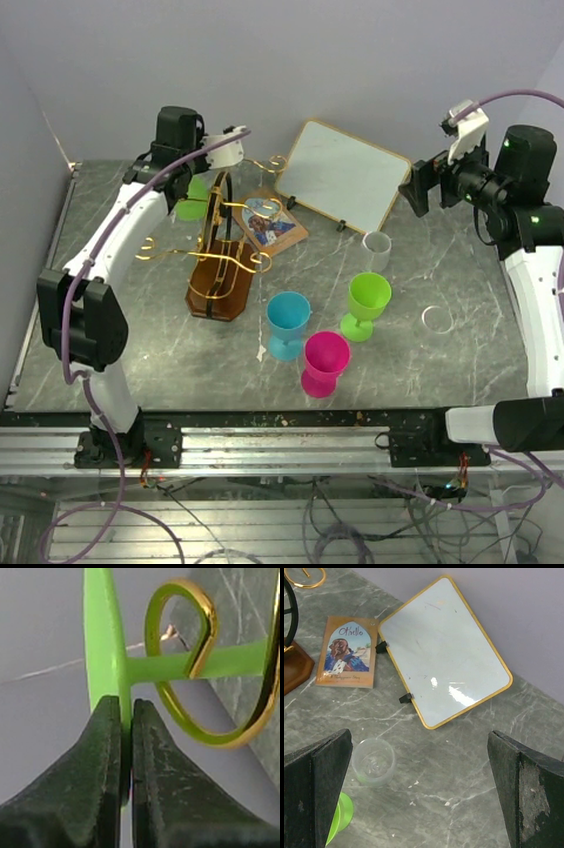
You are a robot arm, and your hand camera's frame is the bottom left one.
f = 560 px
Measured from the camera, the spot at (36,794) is 8.8 centimetres away.
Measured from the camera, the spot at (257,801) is 57.5 centimetres away.
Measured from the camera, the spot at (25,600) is 48.8 centimetres away.
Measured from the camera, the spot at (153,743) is 11.0 centimetres away.
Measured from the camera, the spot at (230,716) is 58.6 centimetres away.
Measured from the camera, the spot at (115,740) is 11.2 centimetres away.
